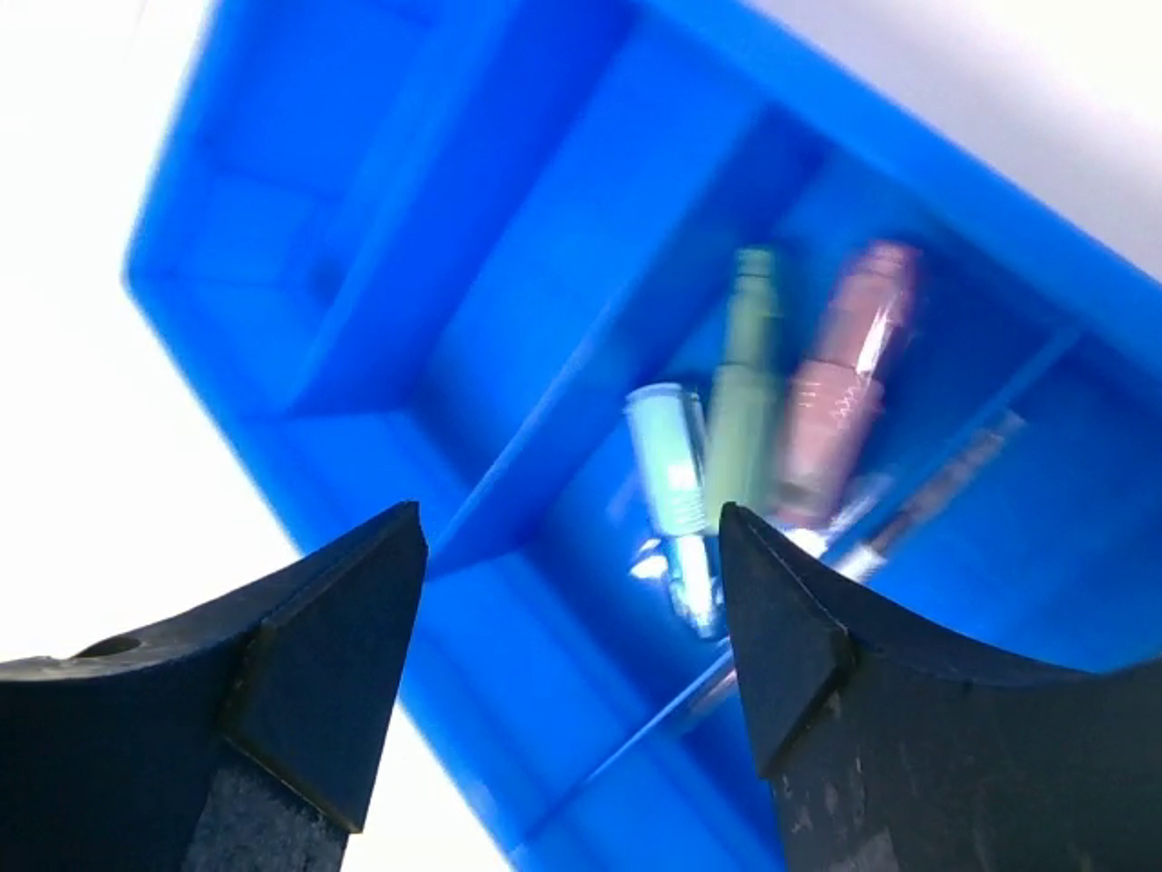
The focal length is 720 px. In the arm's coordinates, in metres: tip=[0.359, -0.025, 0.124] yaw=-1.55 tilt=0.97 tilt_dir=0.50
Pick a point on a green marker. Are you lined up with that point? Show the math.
Green marker: at (741, 391)
Going straight down, the gripper lands at: (720, 484)
Offset right in the picture ~ 0.005 m
Offset up in the picture ~ 0.028 m
Picture right, in the arm's axes = (cos(yaw), sin(yaw)) = (cos(-1.55), sin(-1.55)) = (0.021, -1.000)
Picture up, in the arm's axes = (-sin(yaw), cos(yaw)) = (1.000, 0.021)
Move = offset right * picture right + offset up * picture up = 0.005 * (0.021, -1.000) + 0.028 * (1.000, 0.021) = (0.028, -0.004) m
New position = tip + move = (0.359, -0.025) + (0.028, -0.004) = (0.387, -0.029) m
Length of the move = sqrt(0.028**2 + (-0.004)**2) = 0.028 m
Lined up (within 0.02 m)? 0.028 >= 0.02, so no
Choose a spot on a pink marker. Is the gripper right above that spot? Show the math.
Pink marker: at (841, 386)
Going straight down, the gripper lands at: (720, 484)
Offset right in the picture ~ 0.033 m
Offset up in the picture ~ 0.029 m
Picture right, in the arm's axes = (cos(yaw), sin(yaw)) = (cos(-1.55), sin(-1.55)) = (0.021, -1.000)
Picture up, in the arm's axes = (-sin(yaw), cos(yaw)) = (1.000, 0.021)
Move = offset right * picture right + offset up * picture up = 0.033 * (0.021, -1.000) + 0.029 * (1.000, 0.021) = (0.030, -0.032) m
New position = tip + move = (0.359, -0.025) + (0.030, -0.032) = (0.389, -0.057) m
Length of the move = sqrt(0.030**2 + (-0.032)**2) = 0.044 m
Lined up (within 0.02 m)? 0.044 >= 0.02, so no
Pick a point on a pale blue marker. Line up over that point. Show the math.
Pale blue marker: at (672, 489)
Going straight down, the gripper lands at: (720, 484)
Offset right in the picture ~ -0.017 m
Offset up in the picture ~ -0.003 m
Picture right, in the arm's axes = (cos(yaw), sin(yaw)) = (cos(-1.55), sin(-1.55)) = (0.021, -1.000)
Picture up, in the arm's axes = (-sin(yaw), cos(yaw)) = (1.000, 0.021)
Move = offset right * picture right + offset up * picture up = -0.017 * (0.021, -1.000) + (-0.003) * (1.000, 0.021) = (-0.003, 0.017) m
New position = tip + move = (0.359, -0.025) + (-0.003, 0.017) = (0.356, -0.008) m
Length of the move = sqrt((-0.003)**2 + 0.017**2) = 0.017 m
Lined up before moving (within 0.02 m)? 0.017 < 0.02, so yes
